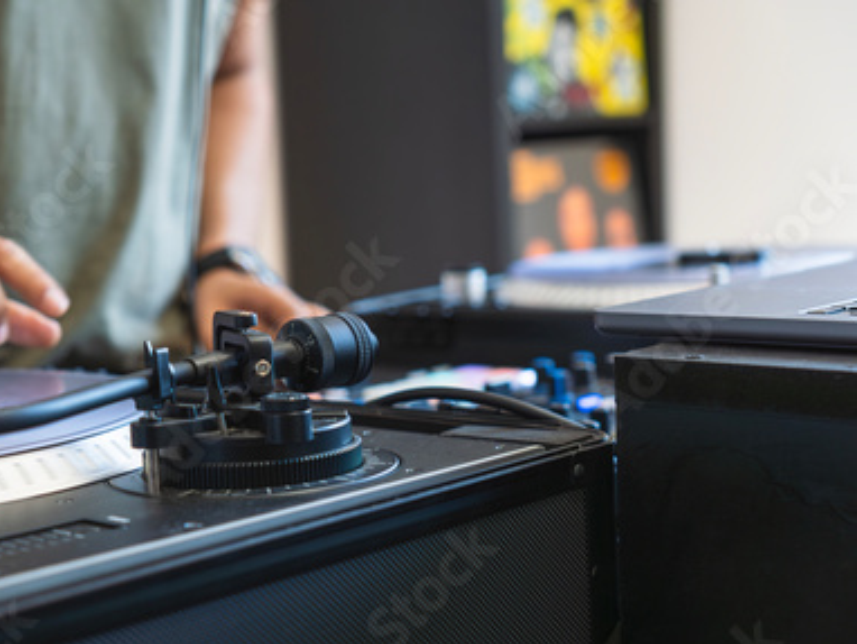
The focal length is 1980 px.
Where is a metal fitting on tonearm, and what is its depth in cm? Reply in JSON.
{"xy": [252, 409], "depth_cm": 66.8}
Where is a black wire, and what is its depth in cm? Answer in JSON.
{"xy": [476, 400], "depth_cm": 75.8}
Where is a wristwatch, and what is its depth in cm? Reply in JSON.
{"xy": [234, 263], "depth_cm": 110.6}
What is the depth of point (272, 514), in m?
0.626
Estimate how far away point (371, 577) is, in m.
0.653
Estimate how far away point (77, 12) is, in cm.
106.9
